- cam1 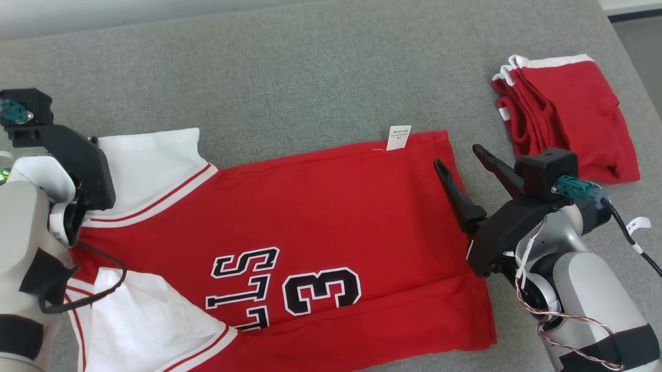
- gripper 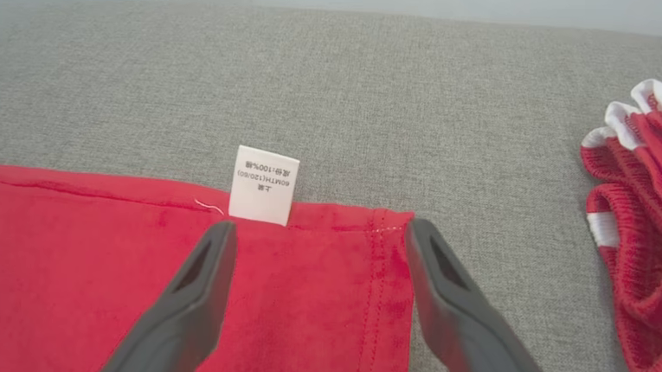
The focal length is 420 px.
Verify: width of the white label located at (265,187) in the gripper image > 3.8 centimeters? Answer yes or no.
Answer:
No
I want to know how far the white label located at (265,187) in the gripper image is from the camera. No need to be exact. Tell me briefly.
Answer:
Roughly 18 centimeters from the viewpoint.
